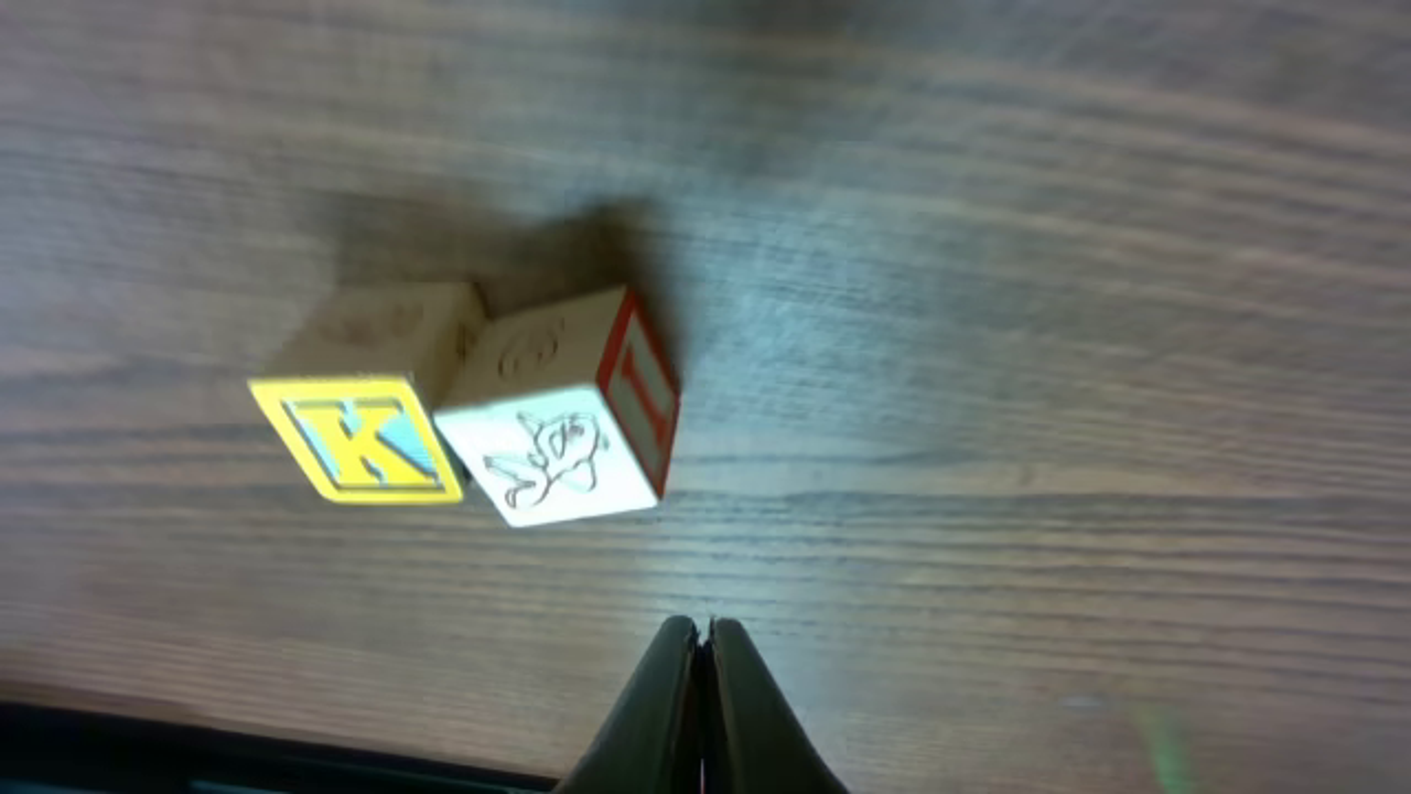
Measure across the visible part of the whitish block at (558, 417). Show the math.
Actual size ≈ 3.9 cm
Edge pixels: (531, 310), (584, 517)
Size in pixels = sqrt((584 - 531)^2 + (517 - 310)^2) = 214 px
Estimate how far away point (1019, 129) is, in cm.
10.7
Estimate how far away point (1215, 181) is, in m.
0.109
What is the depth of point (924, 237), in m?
0.120
